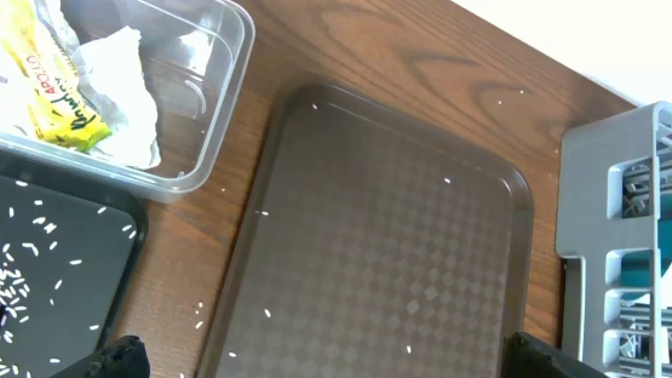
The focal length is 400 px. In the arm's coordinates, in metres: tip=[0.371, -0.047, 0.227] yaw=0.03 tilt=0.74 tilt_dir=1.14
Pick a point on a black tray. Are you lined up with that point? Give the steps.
Black tray: at (56, 336)
Going straight down, the gripper lands at: (206, 312)
Error right in the image ~ -0.099 m
Error up in the image ~ -0.015 m
Image right, in the arm's axes = (cos(yaw), sin(yaw)) = (cos(0.03), sin(0.03)) = (1.000, 0.030)
Image up, in the arm's axes = (-sin(yaw), cos(yaw)) = (-0.030, 1.000)
Move = error right * image right + error up * image up = -0.099 * (1.000, 0.030) + (-0.015) * (-0.030, 1.000) = (-0.099, -0.018) m
Goal = tip + move = (0.371, -0.047) + (-0.099, -0.018) = (0.272, -0.065) m
Length of the move = sqrt((-0.099)**2 + (-0.018)**2) = 0.101 m
Lined up (within 0.02 m)? 0.101 >= 0.02, so no
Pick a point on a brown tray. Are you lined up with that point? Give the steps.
Brown tray: at (371, 308)
Going straight down, the gripper lands at: (206, 312)
Error right in the image ~ 0.142 m
Error up in the image ~ 0.002 m
Image right, in the arm's axes = (cos(yaw), sin(yaw)) = (cos(0.03), sin(0.03)) = (1.000, 0.030)
Image up, in the arm's axes = (-sin(yaw), cos(yaw)) = (-0.030, 1.000)
Move = error right * image right + error up * image up = 0.142 * (1.000, 0.030) + 0.002 * (-0.030, 1.000) = (0.142, 0.006) m
Goal = tip + move = (0.371, -0.047) + (0.142, 0.006) = (0.513, -0.041) m
Length of the move = sqrt(0.142**2 + 0.006**2) = 0.142 m
Lined up (within 0.02 m)? 0.142 >= 0.02, so no
